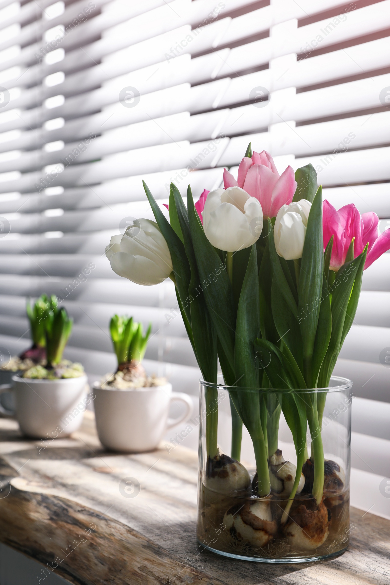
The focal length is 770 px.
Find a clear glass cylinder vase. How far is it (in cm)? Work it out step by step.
Position in the image: (283, 477)
Edges: (270, 561), (277, 391)
Span in the image = √((277 − 270)² + (561 − 391)²) = 170 px
True span ≈ 15.6 cm
Depth = focal length × true span ÷ span in the image = 770 × 15.6 ÷ 170 = 70.7 cm
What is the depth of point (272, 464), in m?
0.707
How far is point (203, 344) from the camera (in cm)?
74.5
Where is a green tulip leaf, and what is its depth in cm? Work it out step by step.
Position in the image: (310, 282)
Edges: (307, 384), (319, 187)
Span in the image = √((319 − 307)² + (384 − 187)²) = 197 px
True span ≈ 17.3 cm
Depth = focal length × true span ÷ span in the image = 770 × 17.3 ÷ 197 = 67.6 cm
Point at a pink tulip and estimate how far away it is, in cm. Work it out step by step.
Position in the image: (264, 182)
Edges: (225, 168), (292, 199)
Span in the image = √((292 − 225)² + (199 − 168)²) = 74 px
True span ≈ 6.6 cm
Depth = focal length × true span ÷ span in the image = 770 × 6.6 ÷ 74 = 68.7 cm
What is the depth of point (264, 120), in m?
1.005
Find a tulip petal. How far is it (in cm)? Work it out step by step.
Position in the image: (335, 231)
Edges: (326, 199), (339, 267)
Span in the image = √((339 − 326)² + (267 − 199)²) = 69 px
True span ≈ 6.3 cm
Depth = focal length × true span ÷ span in the image = 770 × 6.3 ÷ 69 = 70.3 cm
